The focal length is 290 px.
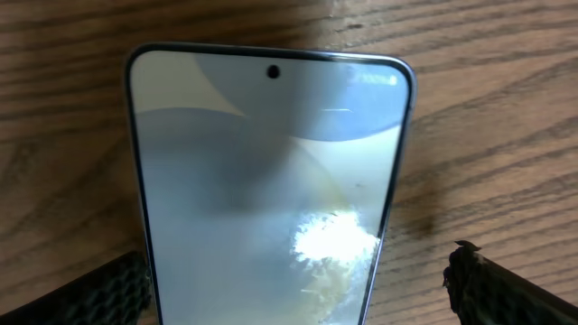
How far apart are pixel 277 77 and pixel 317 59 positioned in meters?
0.01

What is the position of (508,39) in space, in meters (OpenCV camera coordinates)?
(0.063, -0.036, 0.083)

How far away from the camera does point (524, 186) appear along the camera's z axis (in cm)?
10.2

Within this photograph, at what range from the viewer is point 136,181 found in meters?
0.09

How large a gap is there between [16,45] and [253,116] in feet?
0.21

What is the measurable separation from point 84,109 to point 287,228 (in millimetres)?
70

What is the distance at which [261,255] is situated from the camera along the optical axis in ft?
0.32

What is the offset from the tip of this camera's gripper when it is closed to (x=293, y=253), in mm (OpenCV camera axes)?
(2, -3, 4)

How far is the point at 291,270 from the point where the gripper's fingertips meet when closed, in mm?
8

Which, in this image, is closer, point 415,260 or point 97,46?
point 97,46

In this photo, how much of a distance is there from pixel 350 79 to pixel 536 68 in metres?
0.06

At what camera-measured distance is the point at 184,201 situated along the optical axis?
90 millimetres

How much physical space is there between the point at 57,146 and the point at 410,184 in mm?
112

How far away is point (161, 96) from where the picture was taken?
7.9 centimetres

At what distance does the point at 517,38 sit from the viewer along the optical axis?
0.08 m

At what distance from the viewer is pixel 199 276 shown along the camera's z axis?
101mm

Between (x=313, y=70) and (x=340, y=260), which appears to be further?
(x=340, y=260)

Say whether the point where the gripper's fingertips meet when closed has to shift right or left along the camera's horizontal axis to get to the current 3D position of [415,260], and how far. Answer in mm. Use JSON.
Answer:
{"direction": "right", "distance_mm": 49}

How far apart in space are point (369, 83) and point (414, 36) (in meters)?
0.02

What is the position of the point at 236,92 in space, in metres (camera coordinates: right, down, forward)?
(-0.014, -0.019, 0.079)

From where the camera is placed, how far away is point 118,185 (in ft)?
0.31

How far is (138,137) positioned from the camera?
0.08 metres

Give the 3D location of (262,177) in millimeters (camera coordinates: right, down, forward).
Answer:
(-8, 4, 88)

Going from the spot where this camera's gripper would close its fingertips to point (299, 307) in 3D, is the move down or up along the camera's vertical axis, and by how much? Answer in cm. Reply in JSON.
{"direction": "down", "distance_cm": 2.0}
